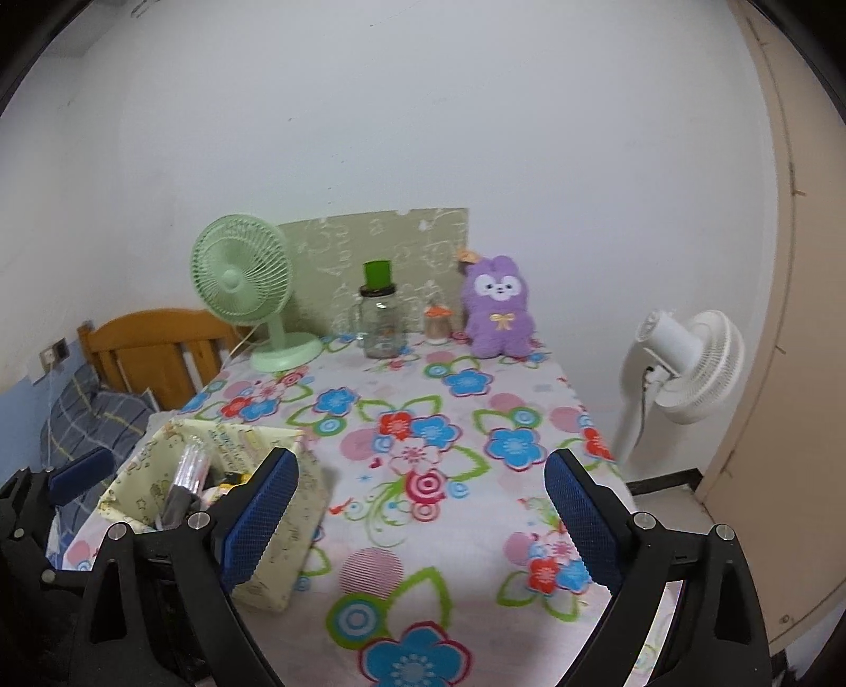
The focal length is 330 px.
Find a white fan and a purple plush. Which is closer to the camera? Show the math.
White fan: at (700, 356), depth: about 52.3 cm
Purple plush: at (495, 294), depth: about 61.2 cm
Comparison: 52.3 < 61.2
Closer: white fan
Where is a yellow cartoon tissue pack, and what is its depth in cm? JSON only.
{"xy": [221, 437], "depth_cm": 30.1}
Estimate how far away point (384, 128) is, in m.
0.562
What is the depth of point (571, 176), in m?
0.582
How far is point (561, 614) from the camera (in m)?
0.192
